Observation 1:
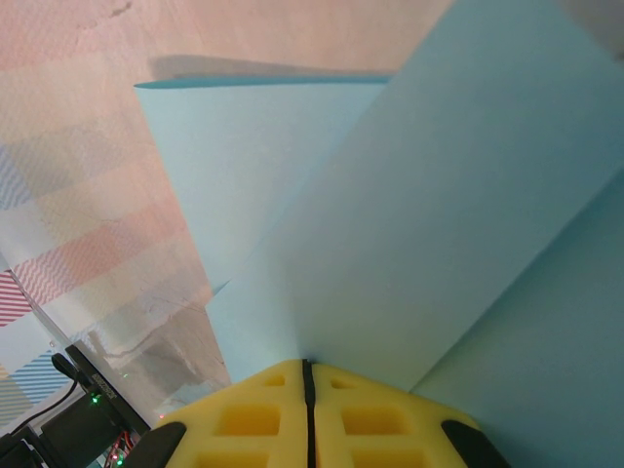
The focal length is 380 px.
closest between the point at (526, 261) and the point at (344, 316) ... point at (526, 261)
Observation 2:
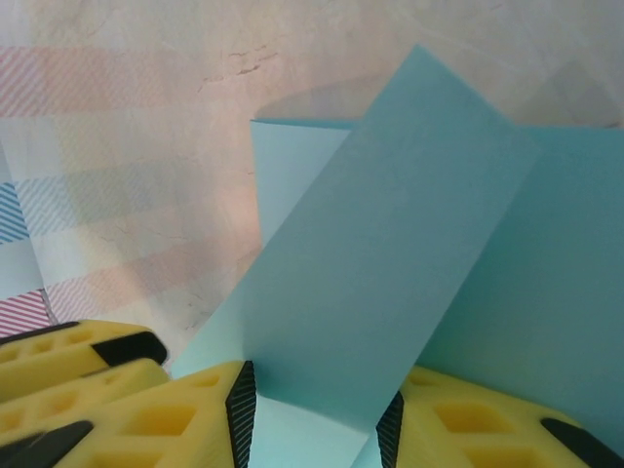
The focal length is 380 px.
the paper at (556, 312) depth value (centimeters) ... 6.2
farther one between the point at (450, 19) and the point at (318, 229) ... point at (318, 229)
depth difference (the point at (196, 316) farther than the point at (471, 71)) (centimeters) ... 11.1
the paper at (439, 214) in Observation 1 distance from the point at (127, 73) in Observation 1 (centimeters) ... 7.2
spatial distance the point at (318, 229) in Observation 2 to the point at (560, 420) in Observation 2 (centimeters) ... 5.6
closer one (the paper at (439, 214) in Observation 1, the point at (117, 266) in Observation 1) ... paper at (439, 214) in Observation 1
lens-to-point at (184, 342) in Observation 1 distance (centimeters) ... 15.1
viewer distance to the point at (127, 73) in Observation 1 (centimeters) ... 8.2
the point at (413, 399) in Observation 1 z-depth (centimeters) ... 6.9
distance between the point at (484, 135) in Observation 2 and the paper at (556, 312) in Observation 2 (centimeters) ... 3.1
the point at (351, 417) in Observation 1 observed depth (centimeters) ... 6.8
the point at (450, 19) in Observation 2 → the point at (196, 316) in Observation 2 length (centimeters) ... 15.1
